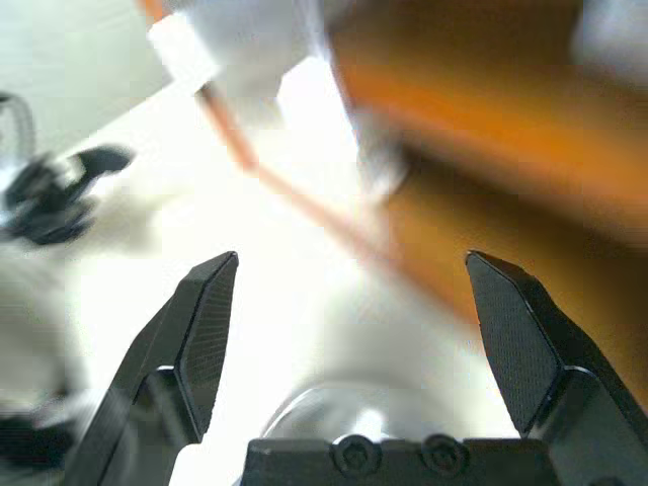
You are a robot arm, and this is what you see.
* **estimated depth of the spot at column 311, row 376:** 31.6 cm
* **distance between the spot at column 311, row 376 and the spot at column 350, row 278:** 9.1 cm
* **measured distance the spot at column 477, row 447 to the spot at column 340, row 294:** 29.2 cm
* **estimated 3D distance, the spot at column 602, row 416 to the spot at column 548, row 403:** 1.0 cm
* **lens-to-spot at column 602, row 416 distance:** 6.3 cm
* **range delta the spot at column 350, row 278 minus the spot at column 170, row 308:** 27.8 cm
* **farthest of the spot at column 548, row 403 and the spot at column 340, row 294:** the spot at column 340, row 294
